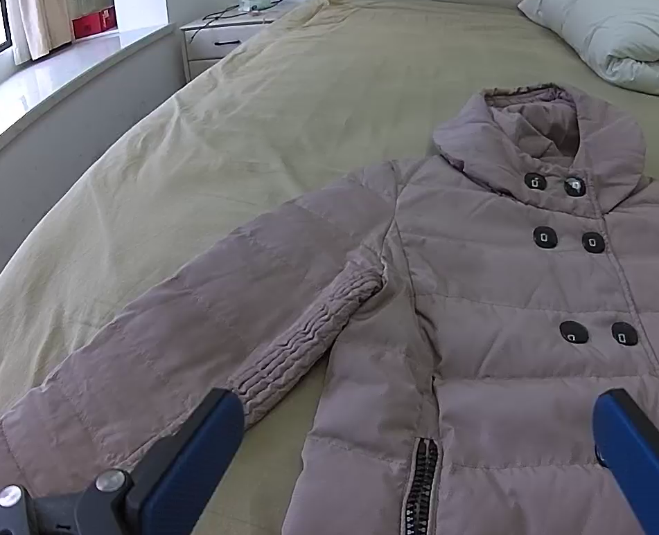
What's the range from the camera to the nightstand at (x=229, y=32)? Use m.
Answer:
1.538 meters.
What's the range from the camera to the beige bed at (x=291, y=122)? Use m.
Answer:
0.575 meters.
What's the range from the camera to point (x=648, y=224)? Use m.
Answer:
0.330 meters.
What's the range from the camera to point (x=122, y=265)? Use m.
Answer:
0.371 meters.
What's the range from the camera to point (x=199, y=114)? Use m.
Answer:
0.617 meters.
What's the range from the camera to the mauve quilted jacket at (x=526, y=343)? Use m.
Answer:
0.266 meters.
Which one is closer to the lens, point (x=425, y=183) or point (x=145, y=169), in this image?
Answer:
Point (x=425, y=183).
